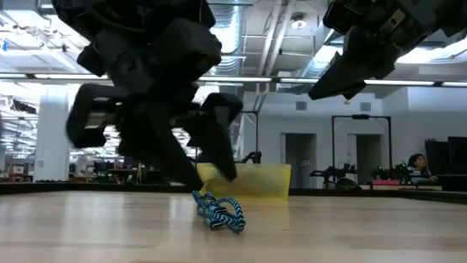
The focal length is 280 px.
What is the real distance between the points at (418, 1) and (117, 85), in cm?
27.0
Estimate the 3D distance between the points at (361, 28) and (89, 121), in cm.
28.2
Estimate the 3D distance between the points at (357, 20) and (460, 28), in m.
0.132
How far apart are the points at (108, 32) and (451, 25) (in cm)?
41.4
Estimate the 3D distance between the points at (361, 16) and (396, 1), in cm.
8.4
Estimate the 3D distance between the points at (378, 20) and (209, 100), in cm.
21.2
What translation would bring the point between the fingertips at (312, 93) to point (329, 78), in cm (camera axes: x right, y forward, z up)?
1.4, -1.8, 1.3
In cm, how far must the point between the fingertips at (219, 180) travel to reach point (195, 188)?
2.7
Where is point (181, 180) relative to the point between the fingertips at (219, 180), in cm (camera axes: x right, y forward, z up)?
-3.2, -1.3, 0.1
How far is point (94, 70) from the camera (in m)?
0.323
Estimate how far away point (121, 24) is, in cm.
29.4
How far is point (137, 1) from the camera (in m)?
0.304
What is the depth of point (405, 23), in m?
0.275
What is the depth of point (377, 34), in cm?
29.3
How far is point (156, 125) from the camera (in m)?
0.224
